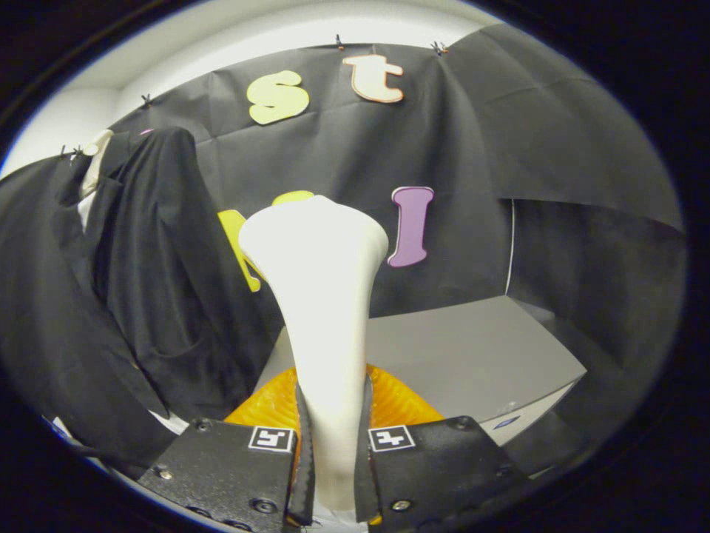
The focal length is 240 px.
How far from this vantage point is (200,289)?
10.55 inches

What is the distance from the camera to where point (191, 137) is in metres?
0.245

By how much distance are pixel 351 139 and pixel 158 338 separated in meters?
0.723

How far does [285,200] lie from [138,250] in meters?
0.486

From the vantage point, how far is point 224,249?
0.998ft

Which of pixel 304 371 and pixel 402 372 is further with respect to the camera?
pixel 402 372

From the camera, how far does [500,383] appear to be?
0.828 feet

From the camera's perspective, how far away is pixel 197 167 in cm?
25.7

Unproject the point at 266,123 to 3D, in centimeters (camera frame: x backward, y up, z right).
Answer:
(-57.1, 51.0, -26.2)

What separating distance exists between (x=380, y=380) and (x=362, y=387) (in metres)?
0.011

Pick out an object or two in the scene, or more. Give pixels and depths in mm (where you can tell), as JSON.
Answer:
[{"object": "thin white cord", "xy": [510, 244]}, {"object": "hanging black garment", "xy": [153, 274], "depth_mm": 229}, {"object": "black cloth wall", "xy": [523, 149]}, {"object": "grey table", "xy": [471, 356], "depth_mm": 329}, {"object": "white garment steamer", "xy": [320, 296], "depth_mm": 124}]

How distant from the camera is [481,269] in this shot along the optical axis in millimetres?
763

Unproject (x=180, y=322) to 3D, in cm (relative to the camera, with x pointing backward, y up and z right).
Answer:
(-24.8, -8.6, -23.2)

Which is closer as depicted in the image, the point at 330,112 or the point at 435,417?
the point at 435,417

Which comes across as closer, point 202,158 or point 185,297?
point 185,297

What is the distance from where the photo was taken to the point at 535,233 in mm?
578

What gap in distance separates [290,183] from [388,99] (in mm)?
446

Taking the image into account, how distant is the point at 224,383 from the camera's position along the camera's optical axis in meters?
0.290
